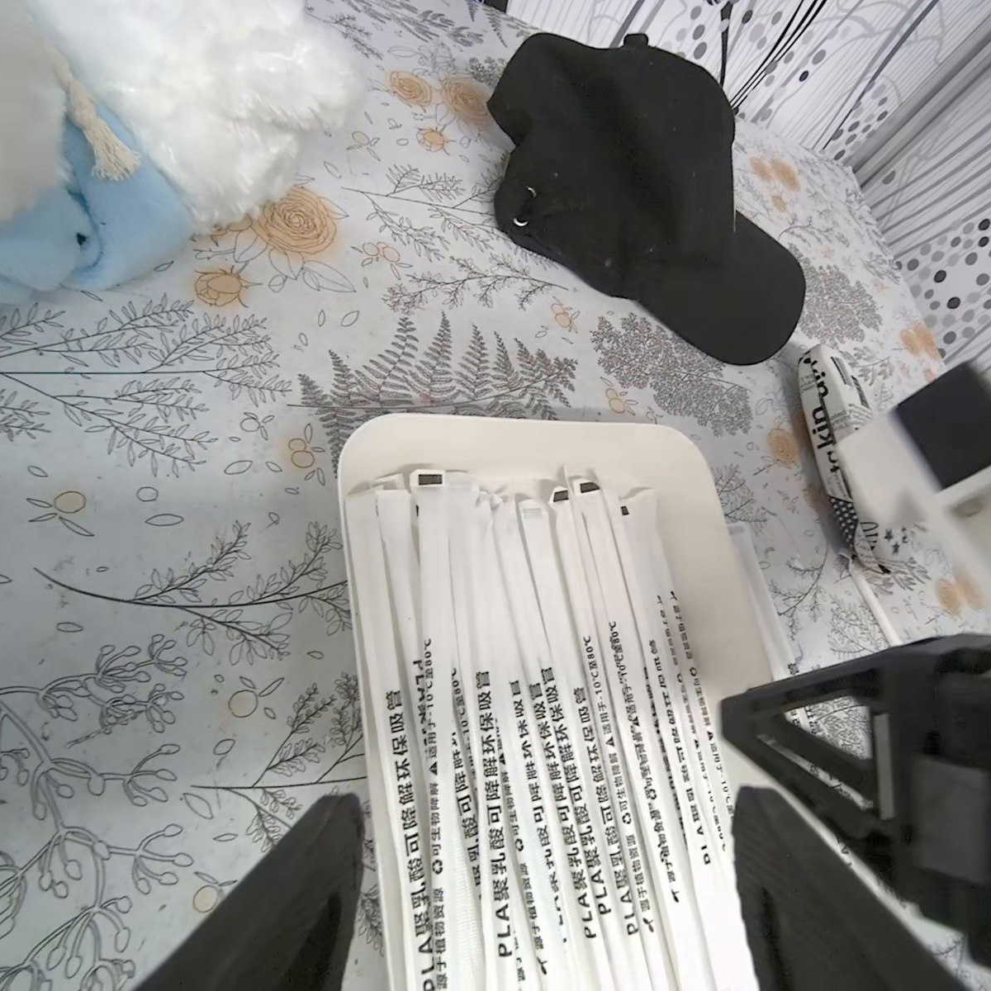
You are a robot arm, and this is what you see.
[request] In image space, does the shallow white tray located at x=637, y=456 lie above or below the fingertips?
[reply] above
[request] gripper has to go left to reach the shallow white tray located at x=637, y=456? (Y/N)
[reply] N
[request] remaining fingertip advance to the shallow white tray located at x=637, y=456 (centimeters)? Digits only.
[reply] 20.8
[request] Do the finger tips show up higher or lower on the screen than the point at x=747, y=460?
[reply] lower
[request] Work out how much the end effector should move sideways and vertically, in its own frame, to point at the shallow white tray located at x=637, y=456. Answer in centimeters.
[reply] right: 5.2, then down: 2.5
